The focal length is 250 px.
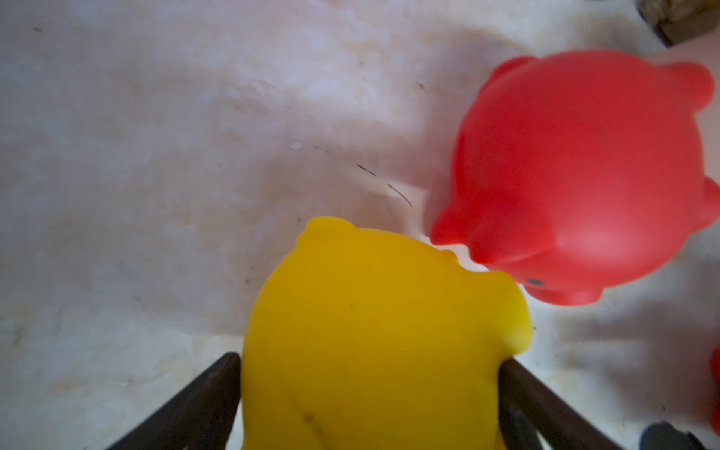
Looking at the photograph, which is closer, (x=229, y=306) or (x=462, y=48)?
(x=229, y=306)

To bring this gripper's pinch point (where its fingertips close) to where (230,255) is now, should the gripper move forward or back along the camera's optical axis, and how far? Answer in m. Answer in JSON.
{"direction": "forward", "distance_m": 0.055}

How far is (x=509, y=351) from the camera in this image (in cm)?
7.9

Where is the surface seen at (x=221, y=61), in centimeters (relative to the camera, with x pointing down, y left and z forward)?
(-9.2, 8.6, 15.4)

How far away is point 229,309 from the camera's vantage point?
148mm

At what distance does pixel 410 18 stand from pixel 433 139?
0.085 meters

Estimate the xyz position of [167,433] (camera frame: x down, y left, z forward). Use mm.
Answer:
(48, 47, 61)

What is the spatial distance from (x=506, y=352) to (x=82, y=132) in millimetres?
222

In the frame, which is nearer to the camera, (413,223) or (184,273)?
(184,273)

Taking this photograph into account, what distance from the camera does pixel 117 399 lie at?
0.134m

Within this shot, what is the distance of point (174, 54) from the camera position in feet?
0.487

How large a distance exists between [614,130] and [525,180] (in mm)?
34

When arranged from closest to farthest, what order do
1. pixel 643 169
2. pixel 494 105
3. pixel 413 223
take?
pixel 643 169, pixel 494 105, pixel 413 223

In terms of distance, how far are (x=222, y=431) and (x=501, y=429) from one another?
0.094 meters

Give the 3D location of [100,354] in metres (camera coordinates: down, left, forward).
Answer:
(0.065, 0.139, 0.134)

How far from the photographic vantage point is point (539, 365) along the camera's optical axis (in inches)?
7.70

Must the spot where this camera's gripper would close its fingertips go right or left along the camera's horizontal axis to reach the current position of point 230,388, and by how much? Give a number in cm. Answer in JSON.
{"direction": "left", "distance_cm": 4.6}

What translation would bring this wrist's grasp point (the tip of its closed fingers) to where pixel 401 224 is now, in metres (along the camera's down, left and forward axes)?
(-0.049, -0.026, 0.080)

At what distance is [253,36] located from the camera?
6.25 inches

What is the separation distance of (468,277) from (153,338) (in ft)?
0.546

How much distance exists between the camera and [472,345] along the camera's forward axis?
0.074 meters

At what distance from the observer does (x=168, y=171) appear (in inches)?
5.70

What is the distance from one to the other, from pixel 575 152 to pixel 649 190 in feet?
0.099

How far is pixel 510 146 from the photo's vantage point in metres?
0.111

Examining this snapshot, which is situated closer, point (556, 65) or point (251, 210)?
point (556, 65)

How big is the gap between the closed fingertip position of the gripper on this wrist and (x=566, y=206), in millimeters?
99

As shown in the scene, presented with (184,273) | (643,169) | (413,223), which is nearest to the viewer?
(643,169)
